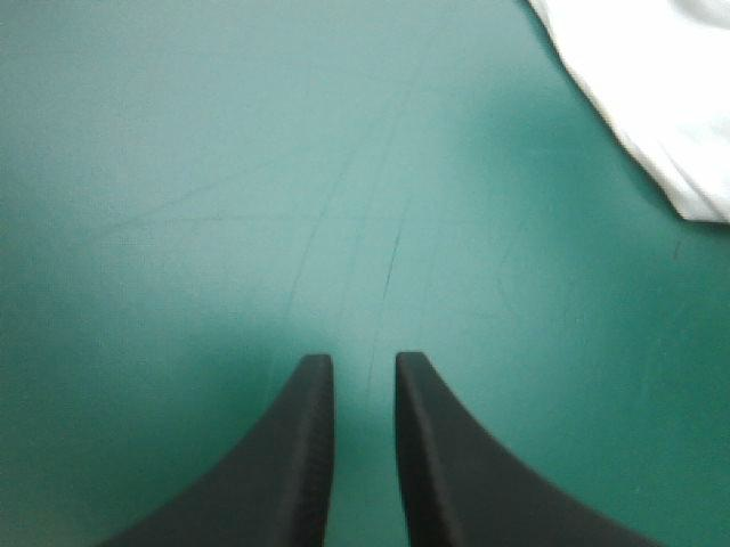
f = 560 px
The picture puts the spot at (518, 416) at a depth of 0.195 meters.
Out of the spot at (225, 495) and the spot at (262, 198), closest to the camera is the spot at (225, 495).
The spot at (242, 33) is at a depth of 0.205 meters.
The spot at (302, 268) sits 0.195 meters from the camera.
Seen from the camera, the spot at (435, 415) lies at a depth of 0.089 meters.
